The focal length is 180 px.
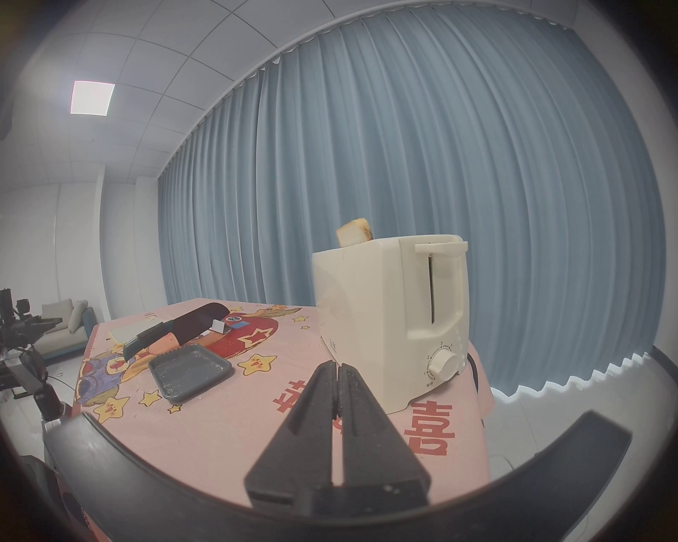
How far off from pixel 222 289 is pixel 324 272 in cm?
175.3

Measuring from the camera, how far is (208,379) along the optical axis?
0.19m

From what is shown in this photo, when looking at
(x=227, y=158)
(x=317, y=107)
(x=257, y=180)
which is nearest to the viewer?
(x=317, y=107)

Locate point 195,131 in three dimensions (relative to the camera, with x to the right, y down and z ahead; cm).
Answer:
(-191.4, -186.4, 166.5)

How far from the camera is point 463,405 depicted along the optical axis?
131mm

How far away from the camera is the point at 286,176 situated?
1.08 meters

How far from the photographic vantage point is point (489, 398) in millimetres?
272

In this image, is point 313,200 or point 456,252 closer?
point 456,252

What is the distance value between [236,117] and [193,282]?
1914mm

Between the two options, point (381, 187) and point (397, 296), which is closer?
point (397, 296)

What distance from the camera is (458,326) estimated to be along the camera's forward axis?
16.2 cm

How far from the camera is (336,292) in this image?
207mm

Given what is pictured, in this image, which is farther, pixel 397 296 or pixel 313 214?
pixel 313 214

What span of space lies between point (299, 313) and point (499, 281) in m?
0.90

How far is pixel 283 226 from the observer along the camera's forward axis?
1.12 meters

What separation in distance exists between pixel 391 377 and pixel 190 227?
254.3 centimetres

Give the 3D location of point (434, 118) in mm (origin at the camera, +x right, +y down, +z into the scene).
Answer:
(455, -727, 653)

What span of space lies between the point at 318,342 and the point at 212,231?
1802mm

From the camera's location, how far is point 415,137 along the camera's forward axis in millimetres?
702

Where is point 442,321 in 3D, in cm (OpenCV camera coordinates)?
(9.9, 4.9, 15.9)

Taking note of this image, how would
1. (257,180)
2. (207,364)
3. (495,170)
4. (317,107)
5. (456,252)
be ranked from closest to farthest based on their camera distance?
1. (456,252)
2. (207,364)
3. (495,170)
4. (317,107)
5. (257,180)

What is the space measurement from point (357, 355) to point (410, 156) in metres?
0.86

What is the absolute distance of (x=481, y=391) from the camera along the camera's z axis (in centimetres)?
27.4
